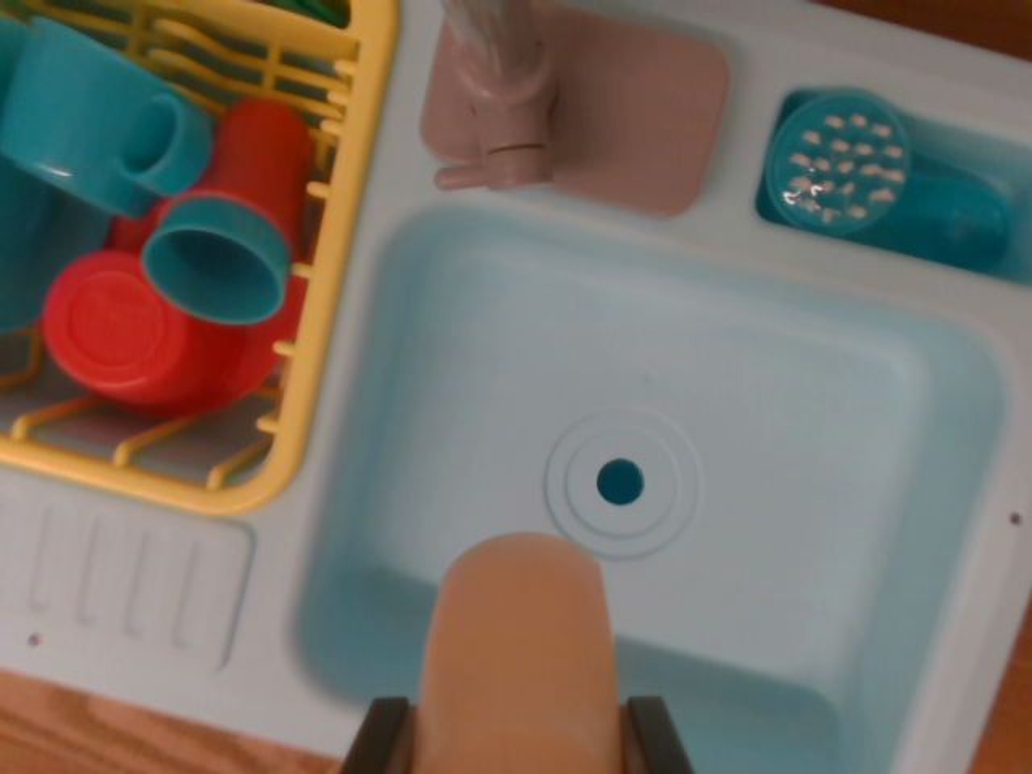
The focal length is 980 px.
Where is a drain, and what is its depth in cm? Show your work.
Location: (621, 479)
Opposite edges: (547, 498), (699, 468)
Apparent size = √((699 - 547)² + (498 - 468)²) = 155 px
Real size ≈ 5.9 cm
Distance from the camera = focal length × real size / apparent size = 980 × 5.9 / 155 = 37.3 cm
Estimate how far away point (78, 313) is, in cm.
31.9
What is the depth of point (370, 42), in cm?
29.3
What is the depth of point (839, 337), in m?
0.366
